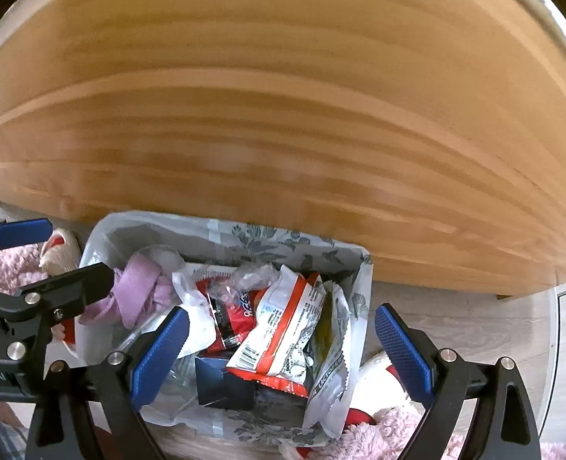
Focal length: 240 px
[INFO] estimated 3D distance, the red-white snack wrapper at column 280, row 324 to the lined trash bin at column 222, row 242: 9.2 centimetres
[INFO] pixel column 465, row 337 → pixel column 405, row 137 length: 50.4 centimetres
[INFO] line length pixel column 413, row 394 to pixel column 239, row 318: 18.8 centimetres
[INFO] excess range of pixel column 405, row 137 relative to pixel column 413, row 394: 3.4 centimetres
